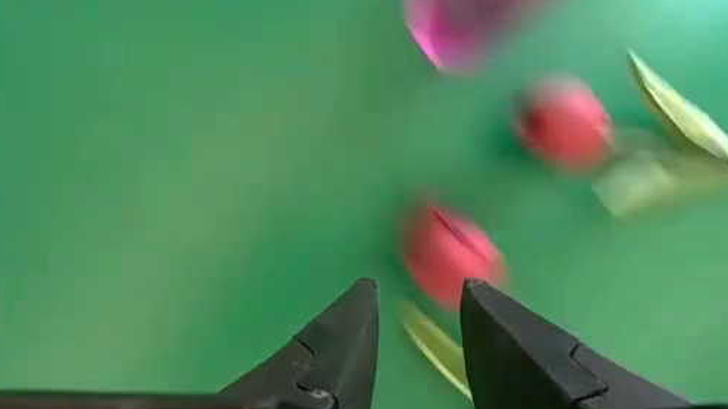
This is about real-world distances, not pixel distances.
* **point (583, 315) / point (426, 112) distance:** 14 centimetres.
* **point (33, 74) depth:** 20 centimetres.
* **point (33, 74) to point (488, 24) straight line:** 21 centimetres.
